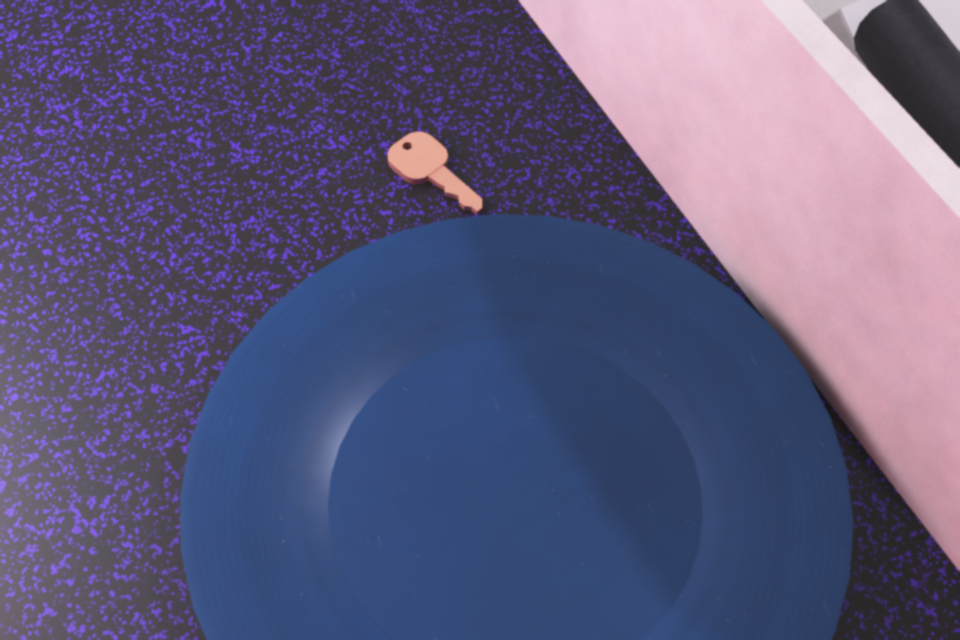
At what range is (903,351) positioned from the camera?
39.4cm

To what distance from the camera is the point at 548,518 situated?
42.1cm

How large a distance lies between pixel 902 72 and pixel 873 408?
0.111m

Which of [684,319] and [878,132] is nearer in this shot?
[878,132]

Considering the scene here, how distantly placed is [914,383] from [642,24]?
0.522 feet

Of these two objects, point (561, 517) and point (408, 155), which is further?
point (408, 155)

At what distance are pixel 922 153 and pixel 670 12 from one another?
116 mm

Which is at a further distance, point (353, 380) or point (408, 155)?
point (408, 155)

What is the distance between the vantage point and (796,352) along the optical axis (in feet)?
1.497

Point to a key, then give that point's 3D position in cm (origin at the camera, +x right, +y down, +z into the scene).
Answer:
(430, 168), at (-1.9, -5.9, 49.8)

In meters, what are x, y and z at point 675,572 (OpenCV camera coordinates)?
(0.062, 0.081, 0.412)

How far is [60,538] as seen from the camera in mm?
421

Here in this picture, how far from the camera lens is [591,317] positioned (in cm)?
45.8

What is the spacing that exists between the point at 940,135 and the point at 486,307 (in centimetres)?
16.2

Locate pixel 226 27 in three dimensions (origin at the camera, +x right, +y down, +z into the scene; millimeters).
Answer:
(-106, -123, 542)

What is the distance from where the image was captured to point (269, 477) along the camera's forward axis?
421 millimetres

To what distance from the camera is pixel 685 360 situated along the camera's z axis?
1.466ft

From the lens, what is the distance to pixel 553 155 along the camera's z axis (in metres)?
0.507
